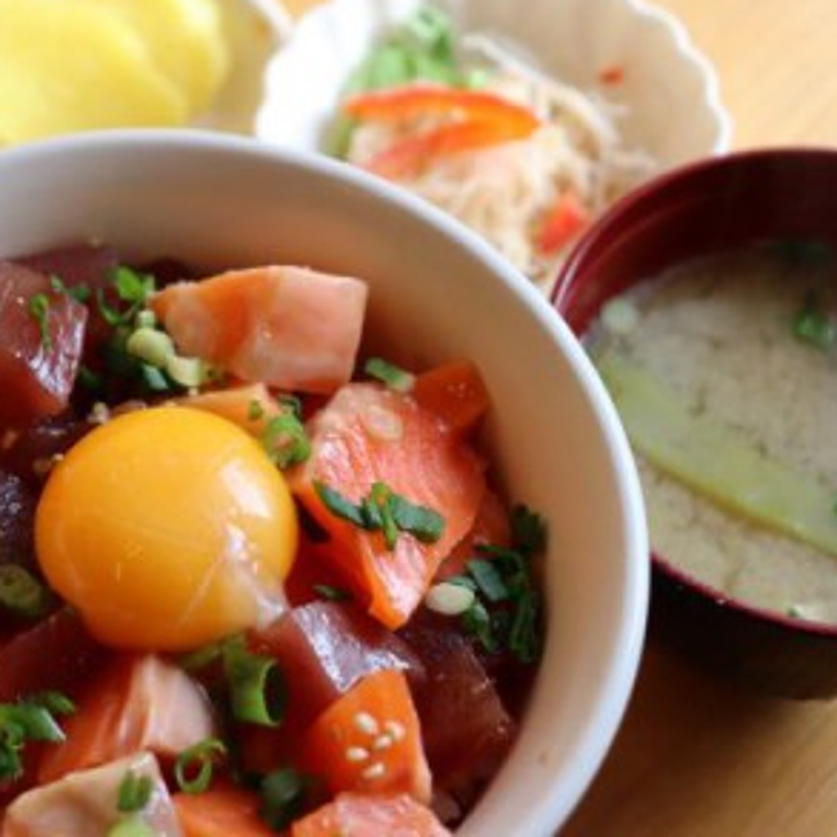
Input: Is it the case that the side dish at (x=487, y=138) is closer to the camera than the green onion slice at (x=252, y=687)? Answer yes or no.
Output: no
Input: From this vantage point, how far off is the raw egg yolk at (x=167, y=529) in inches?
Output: around 15 inches
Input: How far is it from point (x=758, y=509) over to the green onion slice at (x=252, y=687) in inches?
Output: around 5 inches
